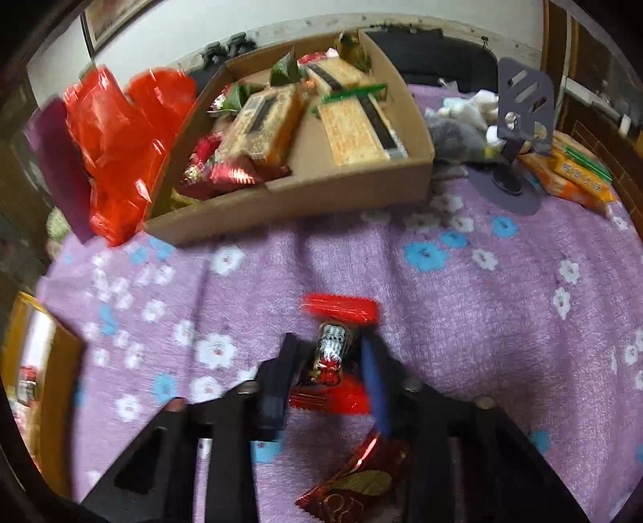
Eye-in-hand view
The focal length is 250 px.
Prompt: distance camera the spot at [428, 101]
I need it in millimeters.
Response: I'd estimate 261 mm.

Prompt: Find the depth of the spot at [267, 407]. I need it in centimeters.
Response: Approximately 7 cm.

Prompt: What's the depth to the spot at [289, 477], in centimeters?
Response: Roughly 9 cm.

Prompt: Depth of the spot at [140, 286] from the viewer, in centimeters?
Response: The camera is 16 cm from the spot at [140, 286].

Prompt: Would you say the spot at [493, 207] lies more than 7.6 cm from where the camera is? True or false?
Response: true

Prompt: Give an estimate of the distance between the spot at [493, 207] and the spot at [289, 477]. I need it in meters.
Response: 0.23 m

